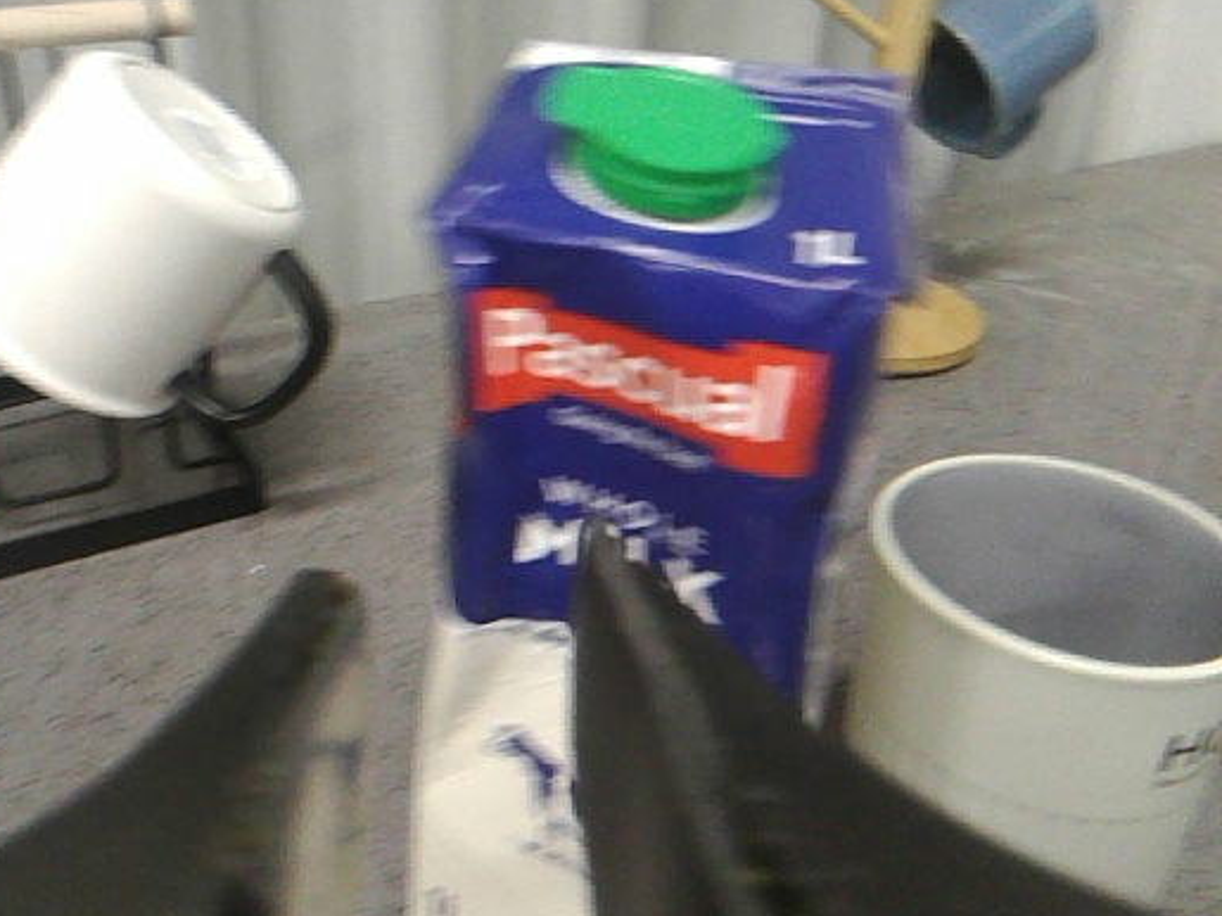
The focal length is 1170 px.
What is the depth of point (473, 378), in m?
0.21
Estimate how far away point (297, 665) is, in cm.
9.9
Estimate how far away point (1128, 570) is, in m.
0.29
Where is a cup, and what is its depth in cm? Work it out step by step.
Position in the image: (107, 247)
Opposite edges: (2, 149), (303, 388)
Span in the image = sqrt((303 - 2)^2 + (388 - 149)^2) = 384 px
True span ≈ 11.9 cm
Depth = focal length * true span / span in the image = 1170 * 11.9 / 384 = 36.3 cm
